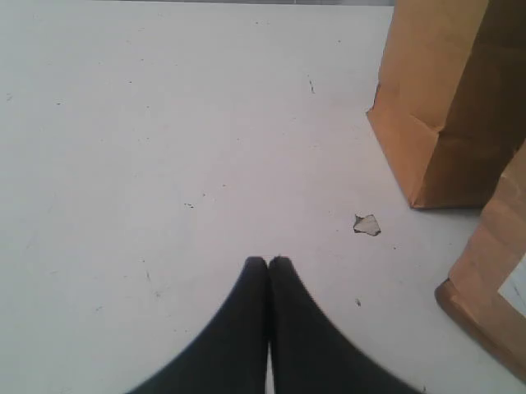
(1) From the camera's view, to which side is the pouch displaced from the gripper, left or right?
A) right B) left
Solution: A
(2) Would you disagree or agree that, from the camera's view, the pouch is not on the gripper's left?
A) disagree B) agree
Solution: B
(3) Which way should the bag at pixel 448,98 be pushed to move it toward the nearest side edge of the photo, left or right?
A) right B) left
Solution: A
